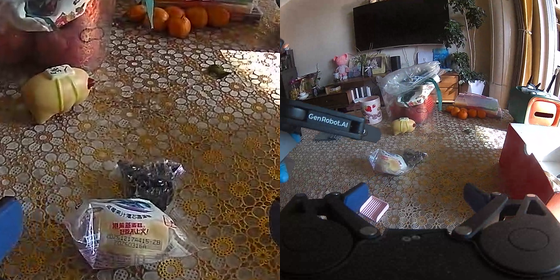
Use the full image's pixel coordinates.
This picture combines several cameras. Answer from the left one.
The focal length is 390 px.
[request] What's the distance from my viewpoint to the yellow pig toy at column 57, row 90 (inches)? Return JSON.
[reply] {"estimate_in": 15.3}
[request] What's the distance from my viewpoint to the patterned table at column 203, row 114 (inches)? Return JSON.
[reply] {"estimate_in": 17.1}
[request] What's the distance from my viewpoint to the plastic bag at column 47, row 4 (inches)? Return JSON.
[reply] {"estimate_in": 16.7}
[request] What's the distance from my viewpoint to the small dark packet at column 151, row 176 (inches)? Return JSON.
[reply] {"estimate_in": 13.0}
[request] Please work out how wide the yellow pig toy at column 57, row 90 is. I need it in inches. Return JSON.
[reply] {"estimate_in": 1.9}
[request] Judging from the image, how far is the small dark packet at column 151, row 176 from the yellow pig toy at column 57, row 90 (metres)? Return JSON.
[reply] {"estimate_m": 0.135}
